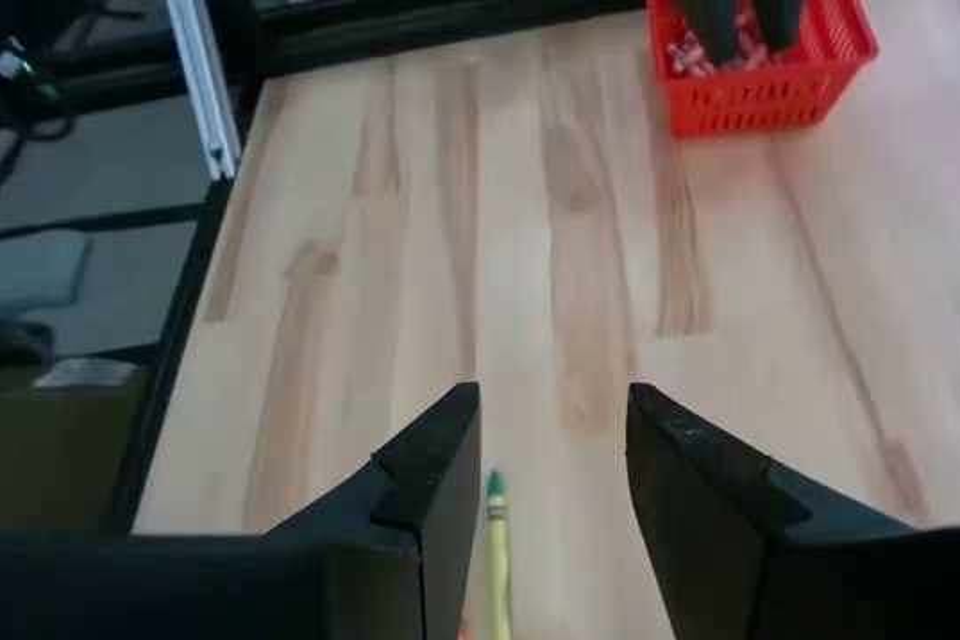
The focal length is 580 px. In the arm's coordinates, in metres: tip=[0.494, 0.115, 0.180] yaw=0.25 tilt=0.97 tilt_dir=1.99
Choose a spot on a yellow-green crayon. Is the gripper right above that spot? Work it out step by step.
Yellow-green crayon: at (497, 547)
Going straight down, the gripper lands at: (627, 582)
Offset right in the picture ≈ -0.056 m
Offset up in the picture ≈ 0.016 m
Picture right, in the arm's axes = (cos(yaw), sin(yaw)) = (cos(0.25), sin(0.25)) = (0.969, 0.247)
Picture up, in the arm's axes = (-sin(yaw), cos(yaw)) = (-0.247, 0.969)
Move = offset right · picture right + offset up · picture up = -0.056 · (0.969, 0.247) + 0.016 · (-0.247, 0.969) = (-0.058, 0.002) m
Goal = tip + move = (0.494, 0.115) + (-0.058, 0.002) = (0.436, 0.117) m
Length of the move = √((-0.058)² + 0.002²) = 0.058 m
Lined up (within 0.02 m)? 0.058 ≥ 0.02, so no
